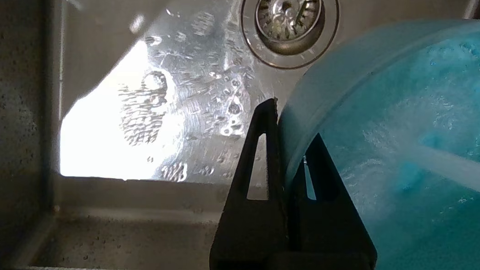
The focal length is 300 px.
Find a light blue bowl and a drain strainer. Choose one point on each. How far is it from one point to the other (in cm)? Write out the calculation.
Light blue bowl: at (431, 83), depth: about 14.5 cm
Drain strainer: at (290, 5), depth: about 32.8 cm
Difference across the image: about 11.8 cm
Depth difference = 32.8 - 14.5 = 18.3 cm
Total distance = sqrt(difference across the image^2 + depth difference^2) = sqrt(11.8^2 + 18.3^2) = 21.8 cm
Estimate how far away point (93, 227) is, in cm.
32.9
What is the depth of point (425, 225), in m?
0.168
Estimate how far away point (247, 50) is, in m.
0.332
